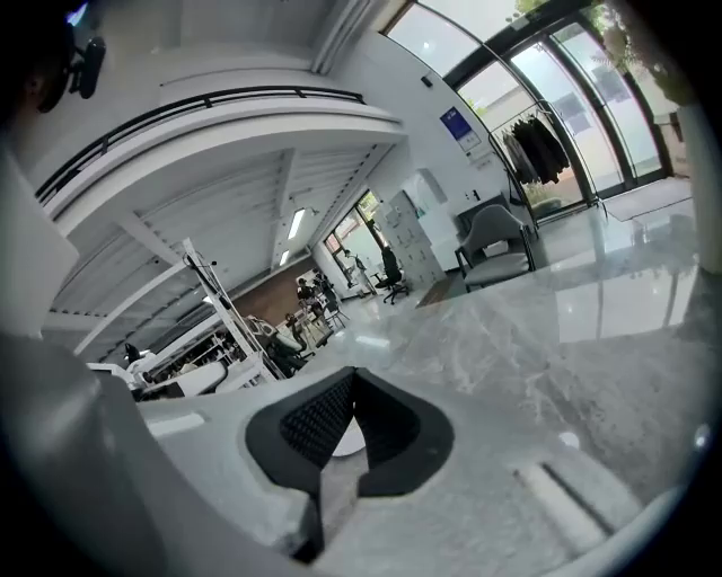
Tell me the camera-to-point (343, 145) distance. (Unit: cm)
220
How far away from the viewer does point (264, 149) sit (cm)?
123
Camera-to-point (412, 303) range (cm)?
285
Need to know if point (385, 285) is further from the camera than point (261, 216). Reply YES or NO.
YES
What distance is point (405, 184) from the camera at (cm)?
249
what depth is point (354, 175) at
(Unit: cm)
333
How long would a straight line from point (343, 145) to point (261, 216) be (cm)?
186
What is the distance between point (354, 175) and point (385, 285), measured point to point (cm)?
252
